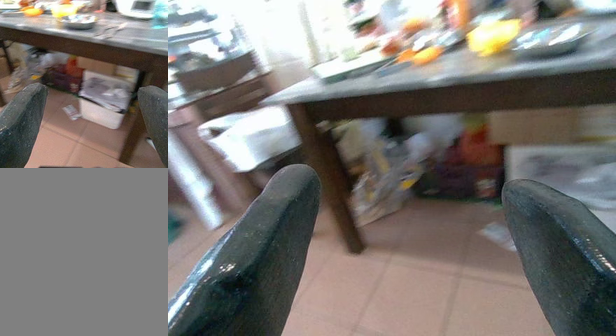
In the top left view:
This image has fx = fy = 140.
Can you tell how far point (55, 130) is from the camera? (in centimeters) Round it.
101

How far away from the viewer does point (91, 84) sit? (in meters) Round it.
1.03

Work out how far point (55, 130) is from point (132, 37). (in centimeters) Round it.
81

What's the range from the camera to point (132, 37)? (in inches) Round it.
19

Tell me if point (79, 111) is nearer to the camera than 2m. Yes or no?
yes

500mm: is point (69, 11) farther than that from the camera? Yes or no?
yes

